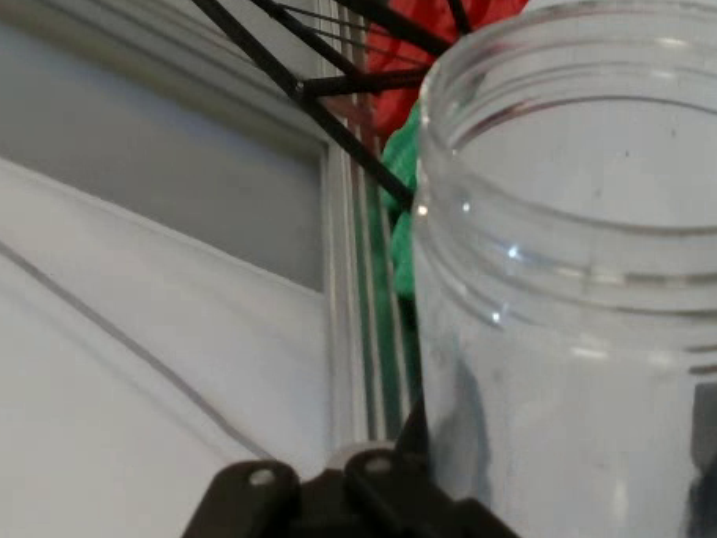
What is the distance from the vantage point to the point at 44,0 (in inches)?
39.54

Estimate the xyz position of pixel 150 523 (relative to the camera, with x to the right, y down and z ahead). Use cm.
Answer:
(-14.8, 18.2, 69.6)

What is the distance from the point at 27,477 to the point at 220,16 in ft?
1.30

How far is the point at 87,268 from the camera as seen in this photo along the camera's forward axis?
0.83 meters

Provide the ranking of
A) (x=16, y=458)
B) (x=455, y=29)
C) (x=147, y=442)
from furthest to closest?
1. (x=455, y=29)
2. (x=147, y=442)
3. (x=16, y=458)

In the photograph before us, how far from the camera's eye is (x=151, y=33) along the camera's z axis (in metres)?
1.06

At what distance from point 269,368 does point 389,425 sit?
148mm

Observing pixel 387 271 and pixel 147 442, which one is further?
pixel 387 271

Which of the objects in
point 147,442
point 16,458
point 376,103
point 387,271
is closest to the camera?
point 16,458

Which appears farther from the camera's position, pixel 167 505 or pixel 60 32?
pixel 60 32

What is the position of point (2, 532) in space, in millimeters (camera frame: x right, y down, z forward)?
(-229, 170, 635)

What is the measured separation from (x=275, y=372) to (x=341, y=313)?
8.4 centimetres

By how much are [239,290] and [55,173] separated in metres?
0.20

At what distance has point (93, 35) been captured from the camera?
1035 millimetres

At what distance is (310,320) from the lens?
0.95 meters

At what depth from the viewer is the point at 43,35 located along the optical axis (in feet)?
3.34

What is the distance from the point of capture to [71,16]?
40.23 inches

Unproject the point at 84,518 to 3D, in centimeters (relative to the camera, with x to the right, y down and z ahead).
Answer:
(-18.8, 17.1, 67.1)

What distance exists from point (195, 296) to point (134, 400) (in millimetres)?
144

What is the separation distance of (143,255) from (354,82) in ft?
0.82

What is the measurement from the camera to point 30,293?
77.8 cm

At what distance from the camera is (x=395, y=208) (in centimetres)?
101.1
